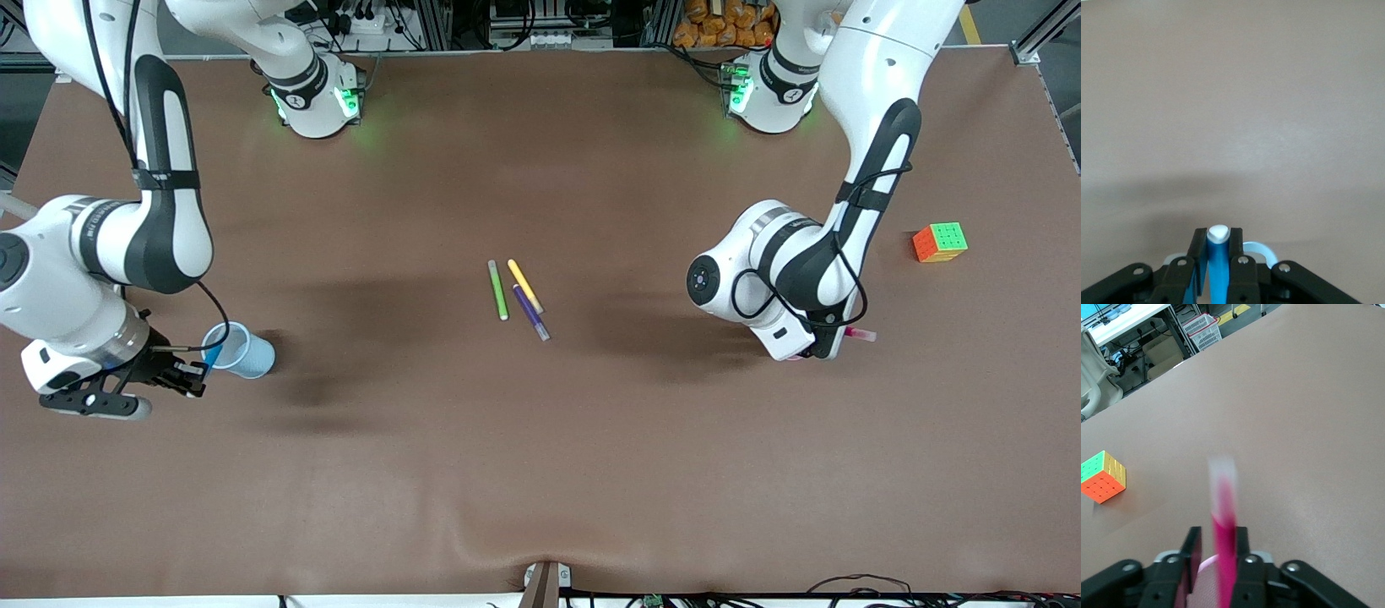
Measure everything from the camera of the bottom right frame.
From where the camera is, is the point at [1306, 357] the more distant one compared to the cream office chair seen at [1083, 374]?
Answer: no
Need depth of the pink marker seen at [1224, 525] from the camera.
Answer: 16.5 cm
camera to the point at [1337, 451] distance pls
Answer: 32.5 cm
How far into the scene is the point at [1285, 447], counting from the camera?
Answer: 36.5 cm
what depth is the point at [1347, 569] at
Answer: 23.6 cm
For this image, determine the depth of the point at [1287, 429].
Answer: 38.8 cm
Are the camera and the point at [1247, 598] separated by more than 5 cm?
Answer: yes
Tell me the distance from the viewpoint to the point at [1125, 552].
Answer: 35.9 cm
